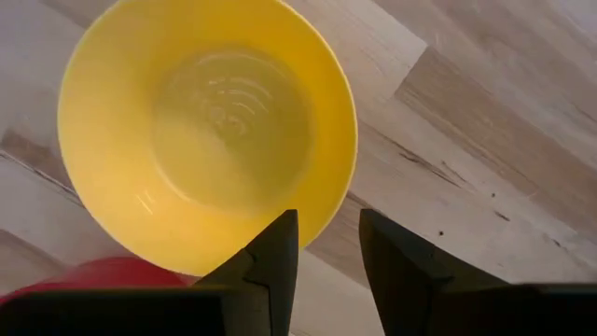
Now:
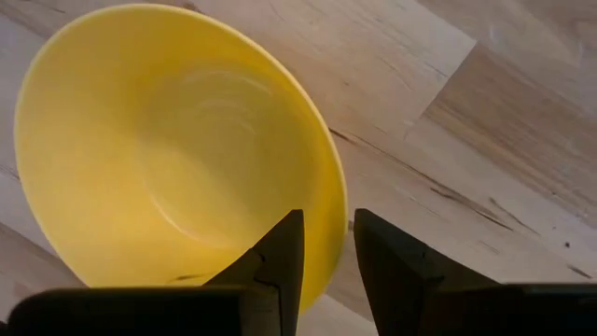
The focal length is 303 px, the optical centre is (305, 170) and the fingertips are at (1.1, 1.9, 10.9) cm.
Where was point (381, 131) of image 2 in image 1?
[362, 107]
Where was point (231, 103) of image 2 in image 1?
[242, 77]
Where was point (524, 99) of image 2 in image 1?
[460, 87]
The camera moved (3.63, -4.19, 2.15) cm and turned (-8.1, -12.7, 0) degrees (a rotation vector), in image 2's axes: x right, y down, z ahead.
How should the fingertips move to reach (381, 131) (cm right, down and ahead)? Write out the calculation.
In image 1: (362, 107)
Lens distortion: small
Without the rotation = (362, 107) rotated by (8.1, 12.7, 0) degrees = (440, 54)
Shift in y = 54 − 131 = -77 px
Pixels from centre = 54 − 170 = -116 px
Depth = (focal length × move down − pixels from centre × move ahead) ÷ shift = (303 × (-4.19) − (-116) × 2.15) ÷ (-77) = (-1269.57 − (-249.4)) ÷ (-77) = -1020.17 ÷ (-77) = 13.2 cm
Right of the camera = (x − centre x) × depth ÷ focal length = (381 − 305) × 13.2 ÷ 303 = 3.3 cm
Down from the camera = (y − centre y) × depth ÷ focal length = (131 − 170) × 13.2 ÷ 303 = -1.7 cm
Offset = (right, down, depth) − fingertips = (3.3, -1.7, 13.2) − (1.1, 1.9, 10.9) = (2.2, -3.6, 2.3) cm
Between the fingers? no
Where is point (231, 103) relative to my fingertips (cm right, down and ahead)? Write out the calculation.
In image 1: (242, 77)
Lens distortion: small
Without the rotation = (242, 77) rotated by (8.1, 12.7, 0) degrees = (309, 30)
Shift in x = 309 − 231 = 78 px
Pixels from centre = 309 − 305 = 4 px
Depth = (focal length × move right − pixels from centre × move ahead) ÷ shift = (303 × 3.63 − 4 × 2.15) ÷ 78 = (1099.89 − 8.6) ÷ 78 = 1091.29 ÷ 78 = 14.0 cm
Right of the camera = (x − centre x) × depth ÷ focal length = (231 − 305) × 14.0 ÷ 303 = -3.4 cm
Down from the camera = (y − centre y) × depth ÷ focal length = (103 − 170) × 14.0 ÷ 303 = -3.1 cm
Offset = (right, down, depth) − fingertips = (-3.4, -3.1, 14.0) − (1.1, 1.9, 10.9) = (-4.5, -5.0, 3.1) cm
Between the fingers? no
